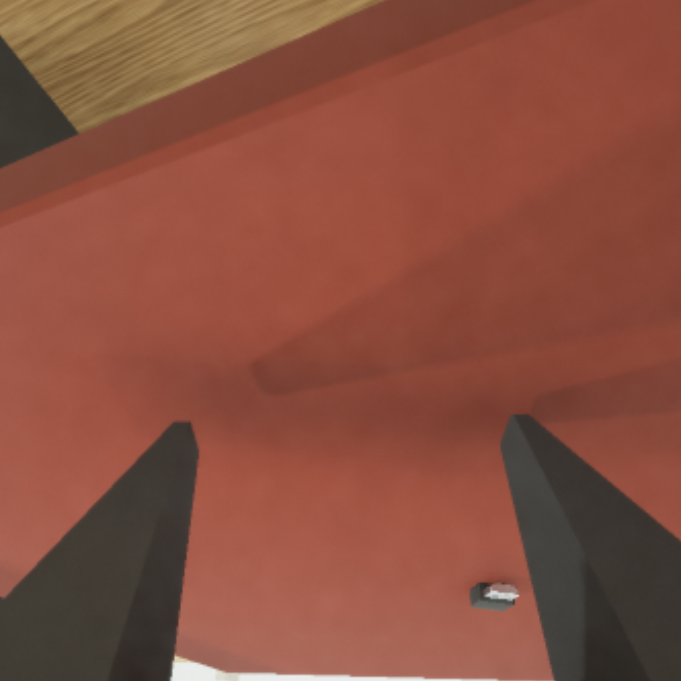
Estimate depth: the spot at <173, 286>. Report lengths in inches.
4.4
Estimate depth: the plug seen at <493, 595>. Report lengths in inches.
10.2
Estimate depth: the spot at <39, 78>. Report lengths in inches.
27.7
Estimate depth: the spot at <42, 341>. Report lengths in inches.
5.1
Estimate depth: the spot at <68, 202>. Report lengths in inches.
3.8
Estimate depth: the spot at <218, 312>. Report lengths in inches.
4.7
